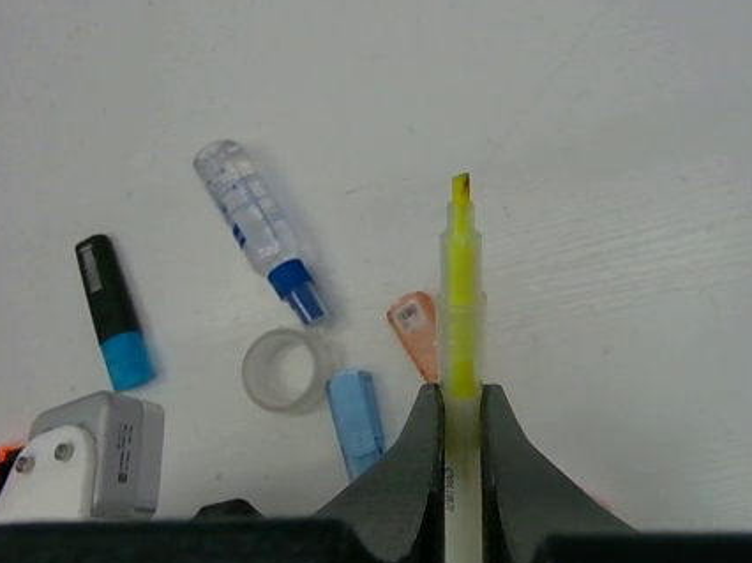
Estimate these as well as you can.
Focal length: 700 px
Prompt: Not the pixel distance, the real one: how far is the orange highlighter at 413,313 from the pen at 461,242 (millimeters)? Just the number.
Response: 275

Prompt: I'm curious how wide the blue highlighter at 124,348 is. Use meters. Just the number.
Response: 0.027

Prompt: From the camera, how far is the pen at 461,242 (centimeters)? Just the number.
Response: 12.6

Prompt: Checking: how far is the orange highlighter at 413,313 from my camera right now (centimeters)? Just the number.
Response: 39.9

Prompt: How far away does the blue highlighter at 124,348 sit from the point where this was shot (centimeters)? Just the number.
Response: 43.6

